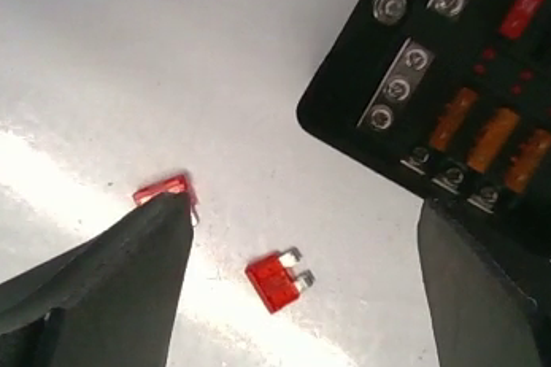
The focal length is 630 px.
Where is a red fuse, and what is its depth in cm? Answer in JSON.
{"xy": [277, 286], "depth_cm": 22.3}
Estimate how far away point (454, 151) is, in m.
0.18
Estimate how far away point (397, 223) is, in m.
0.22
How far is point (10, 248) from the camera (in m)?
0.23
